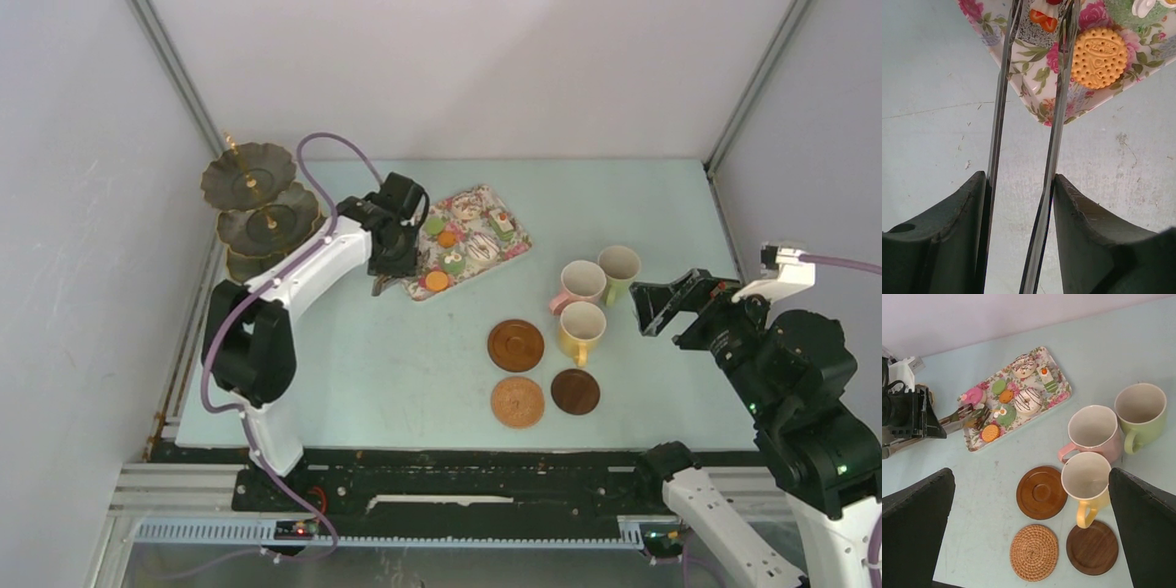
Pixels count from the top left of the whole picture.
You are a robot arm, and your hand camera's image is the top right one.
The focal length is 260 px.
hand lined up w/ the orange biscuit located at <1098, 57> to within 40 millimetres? no
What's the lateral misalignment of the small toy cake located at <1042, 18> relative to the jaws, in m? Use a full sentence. In the left-right direction, the small toy cake located at <1042, 18> is displaced from the claw by 0.014 metres right.
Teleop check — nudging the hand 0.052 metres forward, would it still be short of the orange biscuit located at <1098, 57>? yes
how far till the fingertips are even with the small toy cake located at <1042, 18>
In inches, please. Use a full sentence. Ignoring sideways offset, the small toy cake located at <1042, 18> is ahead of the fingertips along the gripper's axis by 3.6 inches.
